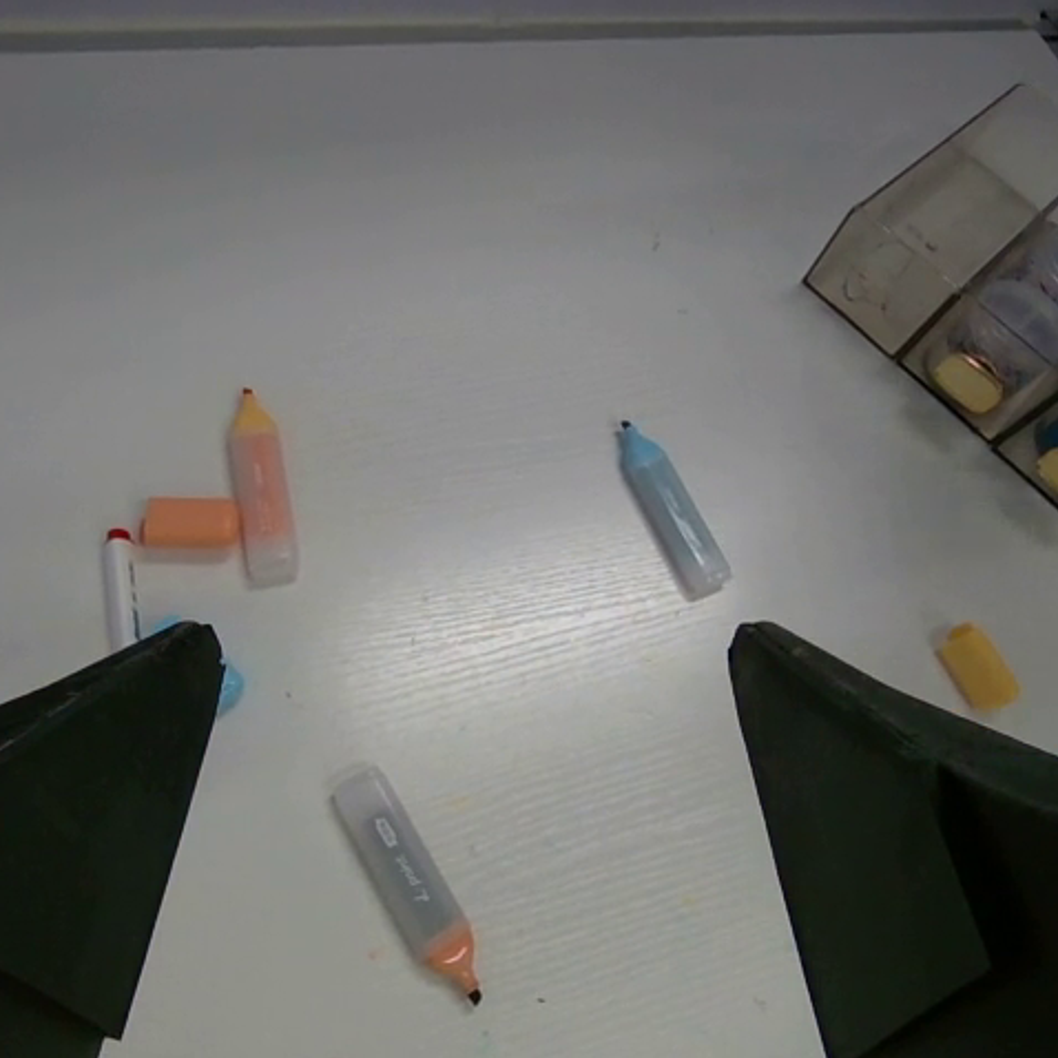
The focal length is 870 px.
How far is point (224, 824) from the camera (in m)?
0.355
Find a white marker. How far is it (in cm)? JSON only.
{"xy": [118, 574], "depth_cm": 38.5}
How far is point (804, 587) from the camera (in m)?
0.462
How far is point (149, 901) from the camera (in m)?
0.123
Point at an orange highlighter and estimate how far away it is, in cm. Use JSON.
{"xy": [434, 928], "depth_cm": 34.7}
